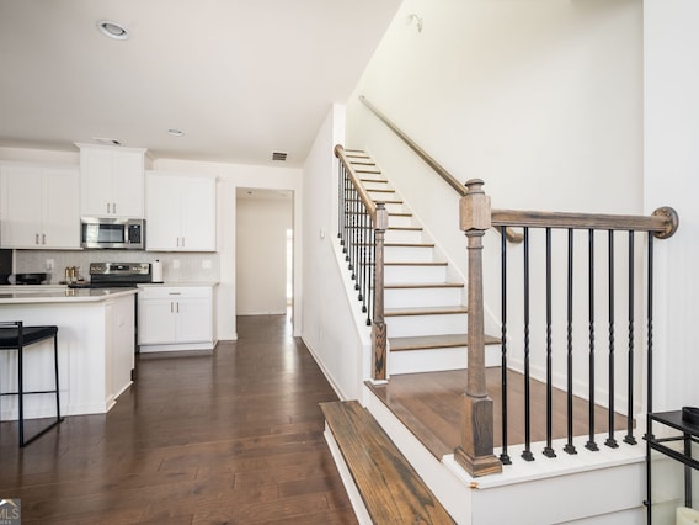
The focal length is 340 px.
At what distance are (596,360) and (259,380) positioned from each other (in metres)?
2.76

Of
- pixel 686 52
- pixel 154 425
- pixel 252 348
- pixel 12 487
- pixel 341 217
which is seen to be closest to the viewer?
pixel 686 52

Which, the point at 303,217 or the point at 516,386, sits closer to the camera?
the point at 516,386

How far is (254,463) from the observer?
1950mm

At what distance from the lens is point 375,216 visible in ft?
7.24

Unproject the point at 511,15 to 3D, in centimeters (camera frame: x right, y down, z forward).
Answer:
(109, -167, 236)

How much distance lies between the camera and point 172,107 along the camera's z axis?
3.37 m

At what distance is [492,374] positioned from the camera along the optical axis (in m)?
2.38

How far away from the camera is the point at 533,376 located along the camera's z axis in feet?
7.41

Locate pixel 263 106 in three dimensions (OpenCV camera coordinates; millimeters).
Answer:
(-858, -1547, 3366)

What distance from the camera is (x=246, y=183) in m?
5.37

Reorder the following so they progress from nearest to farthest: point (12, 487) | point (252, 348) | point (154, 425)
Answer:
1. point (12, 487)
2. point (154, 425)
3. point (252, 348)

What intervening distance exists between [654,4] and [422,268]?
6.73ft

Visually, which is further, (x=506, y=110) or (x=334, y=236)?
(x=334, y=236)

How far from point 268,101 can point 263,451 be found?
2.96 meters

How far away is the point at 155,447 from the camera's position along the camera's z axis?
2.11 metres

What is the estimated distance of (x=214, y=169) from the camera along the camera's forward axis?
5.23m

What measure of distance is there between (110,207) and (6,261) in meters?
1.51

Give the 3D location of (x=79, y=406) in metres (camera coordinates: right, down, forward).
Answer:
(-2.10, 1.11, 2.57)

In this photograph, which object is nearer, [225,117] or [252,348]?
[225,117]

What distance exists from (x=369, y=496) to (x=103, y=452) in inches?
68.2

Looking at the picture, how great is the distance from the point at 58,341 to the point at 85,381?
36 centimetres

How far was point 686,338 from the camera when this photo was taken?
1378 millimetres
